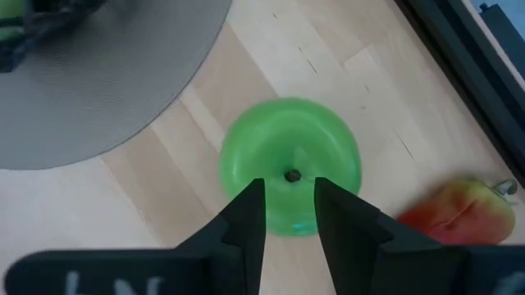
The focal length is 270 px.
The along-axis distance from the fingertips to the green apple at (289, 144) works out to 46 mm.
